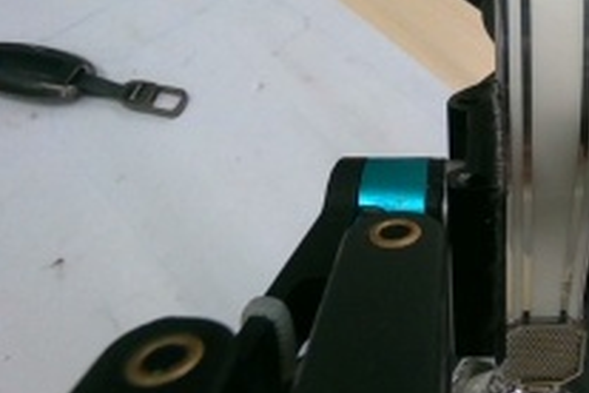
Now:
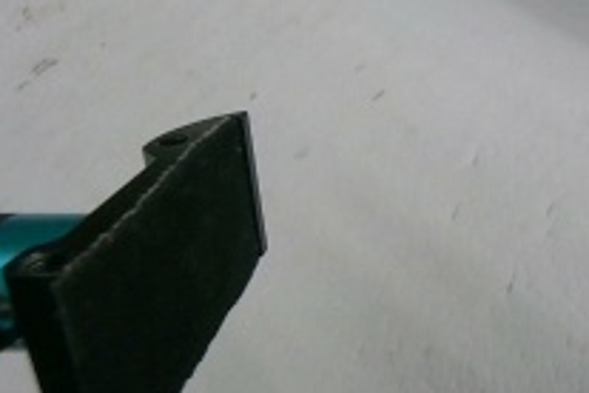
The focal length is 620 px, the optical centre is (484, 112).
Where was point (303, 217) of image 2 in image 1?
out of view
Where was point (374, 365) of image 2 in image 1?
out of view
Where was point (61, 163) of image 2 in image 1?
out of view
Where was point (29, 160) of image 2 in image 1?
out of view
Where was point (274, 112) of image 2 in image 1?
out of view
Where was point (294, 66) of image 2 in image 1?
out of view
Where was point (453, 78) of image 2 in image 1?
out of view
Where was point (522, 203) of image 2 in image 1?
out of view
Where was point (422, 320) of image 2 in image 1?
out of view
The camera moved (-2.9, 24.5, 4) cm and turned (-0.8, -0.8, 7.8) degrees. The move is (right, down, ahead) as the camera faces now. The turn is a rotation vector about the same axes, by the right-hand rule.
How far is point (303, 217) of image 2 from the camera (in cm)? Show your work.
In image 1: out of view, so can't triangulate
Depth ≈ 18.7 cm
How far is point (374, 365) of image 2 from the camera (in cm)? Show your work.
In image 1: out of view, so can't triangulate
Depth ≈ 16.1 cm
